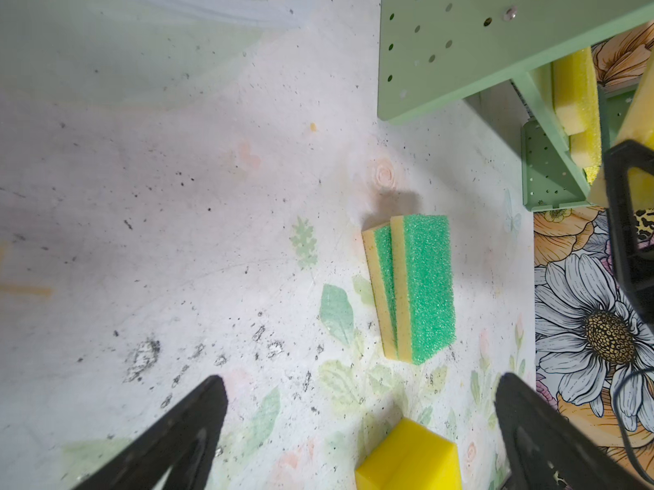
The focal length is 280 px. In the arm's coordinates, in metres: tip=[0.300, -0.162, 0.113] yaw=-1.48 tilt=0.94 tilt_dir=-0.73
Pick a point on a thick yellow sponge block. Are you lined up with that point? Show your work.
Thick yellow sponge block: pixel (412, 461)
Going straight down, the gripper lands at: (237, 341)
Error right in the picture ≈ 0.133 m
Error up in the picture ≈ -0.106 m
Picture right, in the arm's axes = (cos(yaw), sin(yaw)) = (cos(-1.48), sin(-1.48)) = (0.091, -0.996)
Picture up, in the arm's axes = (-sin(yaw), cos(yaw)) = (0.996, 0.091)
Move = error right · picture right + error up · picture up = 0.133 · (0.091, -0.996) + (-0.106) · (0.996, 0.091) = (-0.093, -0.142) m
New position = tip + move = (0.300, -0.162) + (-0.093, -0.142) = (0.207, -0.304) m
Distance to move = √((-0.093)² + (-0.142)²) = 0.170 m
Lined up (within 0.02 m)? 0.170 ≥ 0.02, so no
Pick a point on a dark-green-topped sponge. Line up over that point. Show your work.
Dark-green-topped sponge: pixel (420, 233)
Going straight down, the gripper lands at: (237, 341)
Error right in the picture ≈ 0.135 m
Error up in the picture ≈ 0.067 m
Picture right, in the arm's axes = (cos(yaw), sin(yaw)) = (cos(-1.48), sin(-1.48)) = (0.091, -0.996)
Picture up, in the arm's axes = (-sin(yaw), cos(yaw)) = (0.996, 0.091)
Move = error right · picture right + error up · picture up = 0.135 · (0.091, -0.996) + 0.067 · (0.996, 0.091) = (0.079, -0.128) m
New position = tip + move = (0.300, -0.162) + (0.079, -0.128) = (0.379, -0.290) m
Distance to move = √(0.079² + (-0.128)²) = 0.150 m
Lined up to begin with (within 0.02 m)? 0.150 ≥ 0.02, so no
